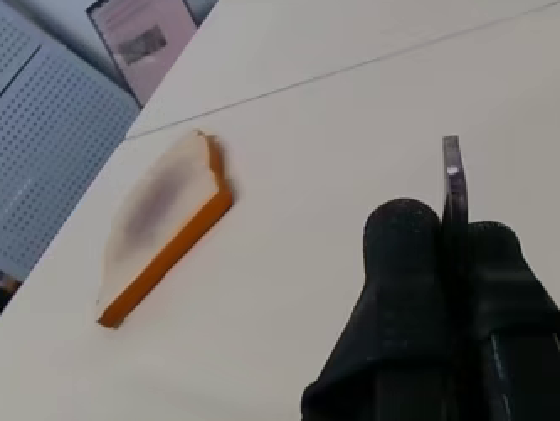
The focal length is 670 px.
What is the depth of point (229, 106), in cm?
49.0
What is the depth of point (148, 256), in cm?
39.4
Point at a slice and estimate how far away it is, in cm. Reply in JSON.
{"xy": [180, 197], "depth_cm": 41.6}
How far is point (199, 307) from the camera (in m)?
0.335
